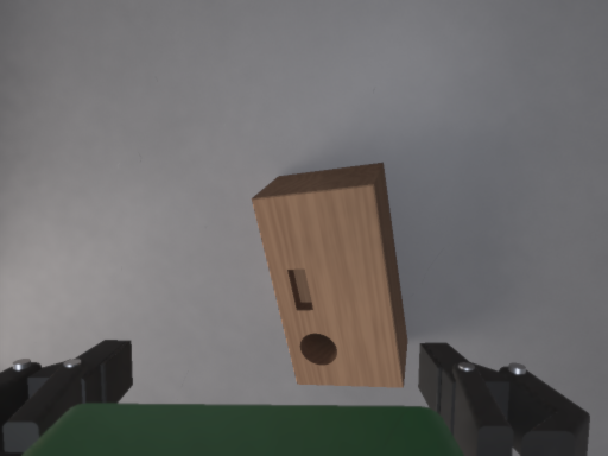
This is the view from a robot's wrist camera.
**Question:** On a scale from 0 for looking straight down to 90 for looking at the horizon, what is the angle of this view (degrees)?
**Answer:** 27

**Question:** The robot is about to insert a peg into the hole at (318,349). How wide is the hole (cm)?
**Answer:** 1.7

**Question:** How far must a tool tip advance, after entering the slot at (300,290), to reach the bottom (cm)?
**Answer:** 0.7

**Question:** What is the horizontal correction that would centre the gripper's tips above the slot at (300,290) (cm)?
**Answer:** 1.1

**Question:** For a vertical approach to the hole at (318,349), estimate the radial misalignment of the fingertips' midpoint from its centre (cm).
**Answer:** 1.9

